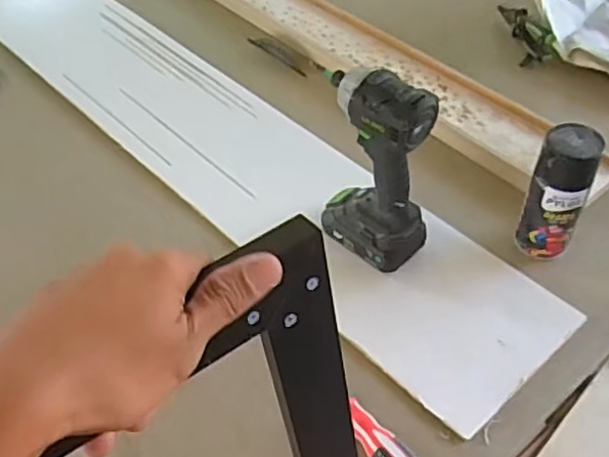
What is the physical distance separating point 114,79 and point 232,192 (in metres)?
0.329

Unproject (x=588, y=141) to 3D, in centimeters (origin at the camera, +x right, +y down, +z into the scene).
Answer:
(30.0, -9.1, 71.4)

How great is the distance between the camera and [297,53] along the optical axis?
42.97 inches

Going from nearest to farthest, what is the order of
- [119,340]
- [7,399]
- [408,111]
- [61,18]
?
[7,399], [119,340], [408,111], [61,18]

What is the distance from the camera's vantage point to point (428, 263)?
79.9 centimetres

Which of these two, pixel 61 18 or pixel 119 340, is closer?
pixel 119 340

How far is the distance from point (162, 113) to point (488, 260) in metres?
0.529

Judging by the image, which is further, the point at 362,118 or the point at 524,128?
the point at 524,128

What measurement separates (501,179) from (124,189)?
51.0 centimetres

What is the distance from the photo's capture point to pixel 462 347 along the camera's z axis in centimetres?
73.2

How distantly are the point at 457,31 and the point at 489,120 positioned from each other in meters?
0.278

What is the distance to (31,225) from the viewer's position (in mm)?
856

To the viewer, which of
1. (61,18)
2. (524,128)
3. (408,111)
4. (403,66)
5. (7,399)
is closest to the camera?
(7,399)

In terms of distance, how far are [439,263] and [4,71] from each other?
0.759 meters

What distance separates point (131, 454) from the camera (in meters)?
0.645

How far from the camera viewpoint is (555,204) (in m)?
0.749

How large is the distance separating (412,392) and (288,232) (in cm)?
40.1

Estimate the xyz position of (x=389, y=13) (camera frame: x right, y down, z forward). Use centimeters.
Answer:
(15.5, -39.1, 123.4)

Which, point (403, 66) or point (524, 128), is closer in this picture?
point (524, 128)

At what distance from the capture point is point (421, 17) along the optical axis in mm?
1220

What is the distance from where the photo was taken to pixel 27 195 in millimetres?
894

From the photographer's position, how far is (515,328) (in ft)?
2.424

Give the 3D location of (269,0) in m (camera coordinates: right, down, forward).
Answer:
(-0.061, -0.396, 1.172)
